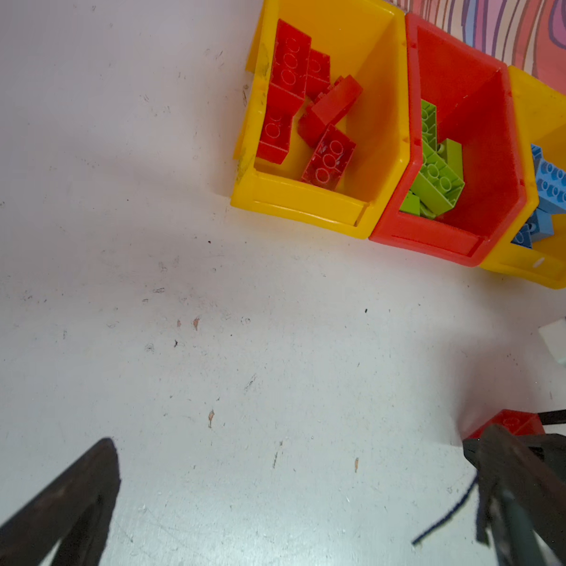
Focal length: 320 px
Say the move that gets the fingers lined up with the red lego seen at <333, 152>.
right by 60 millimetres / up by 55 millimetres

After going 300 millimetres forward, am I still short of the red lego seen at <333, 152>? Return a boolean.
false

